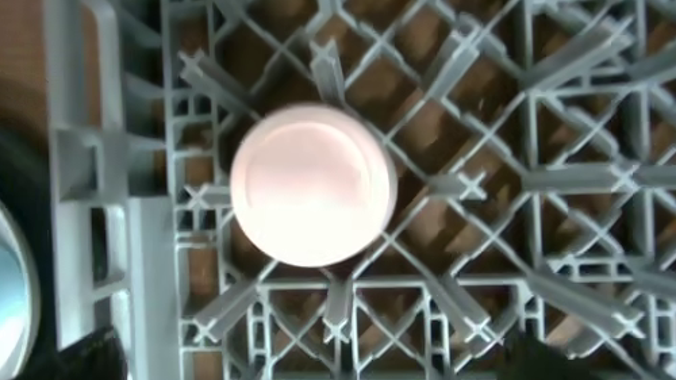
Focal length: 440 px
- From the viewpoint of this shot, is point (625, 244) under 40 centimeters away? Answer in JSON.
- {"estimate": true}
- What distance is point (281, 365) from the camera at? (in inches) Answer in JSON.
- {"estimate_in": 9.9}
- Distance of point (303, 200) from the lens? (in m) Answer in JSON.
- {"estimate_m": 0.153}
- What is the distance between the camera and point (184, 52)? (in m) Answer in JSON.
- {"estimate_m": 0.263}
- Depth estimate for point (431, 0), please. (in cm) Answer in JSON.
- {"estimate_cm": 24.3}
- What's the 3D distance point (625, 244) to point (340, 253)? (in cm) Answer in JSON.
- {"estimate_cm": 17.6}
